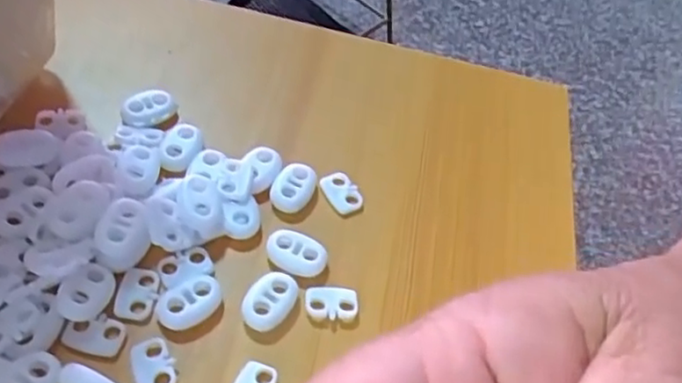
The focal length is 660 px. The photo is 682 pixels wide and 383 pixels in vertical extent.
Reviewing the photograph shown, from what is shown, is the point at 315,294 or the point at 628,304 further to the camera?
the point at 315,294

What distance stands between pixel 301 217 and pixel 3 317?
10.4cm

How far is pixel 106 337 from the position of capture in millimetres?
210

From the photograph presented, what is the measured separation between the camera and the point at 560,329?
0.12 meters

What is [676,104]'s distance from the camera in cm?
120.3

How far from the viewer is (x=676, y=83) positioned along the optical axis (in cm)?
126.0

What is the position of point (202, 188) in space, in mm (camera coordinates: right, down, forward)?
(-50, -1, 237)

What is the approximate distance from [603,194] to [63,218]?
0.95m

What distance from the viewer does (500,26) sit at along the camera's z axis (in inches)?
50.79

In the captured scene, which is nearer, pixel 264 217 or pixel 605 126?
pixel 264 217

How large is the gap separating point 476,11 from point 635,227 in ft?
1.82

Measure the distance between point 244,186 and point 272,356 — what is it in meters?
0.06

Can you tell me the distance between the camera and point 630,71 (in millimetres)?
1242

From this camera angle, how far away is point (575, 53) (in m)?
1.27

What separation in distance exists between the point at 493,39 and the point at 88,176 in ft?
3.71

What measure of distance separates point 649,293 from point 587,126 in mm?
1066

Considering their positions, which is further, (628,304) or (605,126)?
(605,126)

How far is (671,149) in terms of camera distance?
3.685 feet

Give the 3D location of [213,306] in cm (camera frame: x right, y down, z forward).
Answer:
(-4.2, 3.8, 21.8)

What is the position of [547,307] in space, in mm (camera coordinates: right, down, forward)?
(39, 22, 124)

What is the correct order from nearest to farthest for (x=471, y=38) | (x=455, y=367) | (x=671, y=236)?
1. (x=455, y=367)
2. (x=671, y=236)
3. (x=471, y=38)

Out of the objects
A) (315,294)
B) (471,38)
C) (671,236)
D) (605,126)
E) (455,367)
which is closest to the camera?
(455,367)

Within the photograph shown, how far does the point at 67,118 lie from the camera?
262 mm
